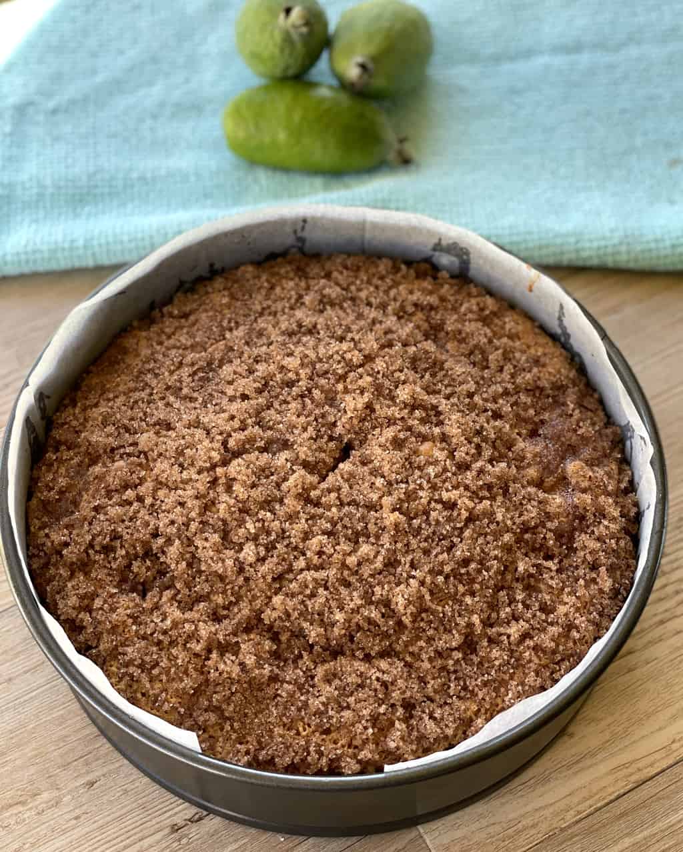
The whole feijoa fruit at 309,128 and the cake crumb at 334,515 sit about 0.212 meters from each other.
The true width of the cake crumb is 0.212 meters.
Looking through the camera, the whole feijoa fruit at 309,128 is about 0.666 meters away.
Judging from the image, the whole feijoa fruit at 309,128 is about 0.079 meters long.
The width across the whole feijoa fruit at 309,128 works out to 0.039 meters.
